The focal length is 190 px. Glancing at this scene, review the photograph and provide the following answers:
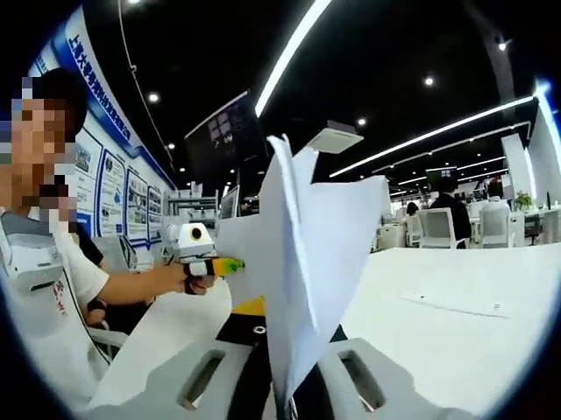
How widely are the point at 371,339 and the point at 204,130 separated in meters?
1.157

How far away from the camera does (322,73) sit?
198.5 cm

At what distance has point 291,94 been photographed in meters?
2.456

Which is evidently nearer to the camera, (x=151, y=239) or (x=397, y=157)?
(x=151, y=239)

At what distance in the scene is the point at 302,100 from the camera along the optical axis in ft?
8.494

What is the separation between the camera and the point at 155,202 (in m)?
3.427

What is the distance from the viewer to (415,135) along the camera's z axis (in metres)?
3.244

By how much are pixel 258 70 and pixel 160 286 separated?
101.89 inches

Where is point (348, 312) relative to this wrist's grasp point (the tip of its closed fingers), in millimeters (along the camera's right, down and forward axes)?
(129, 154, 198)

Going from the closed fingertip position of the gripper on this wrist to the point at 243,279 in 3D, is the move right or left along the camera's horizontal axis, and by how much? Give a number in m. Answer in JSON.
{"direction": "left", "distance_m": 0.067}

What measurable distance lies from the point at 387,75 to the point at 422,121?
1.684m

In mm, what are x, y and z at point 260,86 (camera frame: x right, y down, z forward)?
(-297, -1852, 2225)

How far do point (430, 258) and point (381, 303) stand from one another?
467 millimetres

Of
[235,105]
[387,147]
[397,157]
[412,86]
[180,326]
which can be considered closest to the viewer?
[180,326]

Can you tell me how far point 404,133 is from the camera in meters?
3.282

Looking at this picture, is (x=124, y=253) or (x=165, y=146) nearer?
(x=124, y=253)

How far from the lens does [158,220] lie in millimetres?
3524

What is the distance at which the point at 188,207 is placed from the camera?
5024 mm

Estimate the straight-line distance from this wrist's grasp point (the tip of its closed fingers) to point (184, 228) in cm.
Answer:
28.5

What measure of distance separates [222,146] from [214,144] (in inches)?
2.57

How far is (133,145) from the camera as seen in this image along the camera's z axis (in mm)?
2100

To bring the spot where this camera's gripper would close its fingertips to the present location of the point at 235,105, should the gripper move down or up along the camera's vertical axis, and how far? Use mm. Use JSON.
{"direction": "up", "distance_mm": 589}

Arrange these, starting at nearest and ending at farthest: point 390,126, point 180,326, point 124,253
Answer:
point 180,326
point 124,253
point 390,126

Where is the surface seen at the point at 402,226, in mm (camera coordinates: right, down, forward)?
(2390, 270, 3049)

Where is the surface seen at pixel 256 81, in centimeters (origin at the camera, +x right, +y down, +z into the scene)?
(-35.0, -185.8, 211.9)

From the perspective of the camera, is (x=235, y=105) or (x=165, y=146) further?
(x=165, y=146)

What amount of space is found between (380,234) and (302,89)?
2925 millimetres
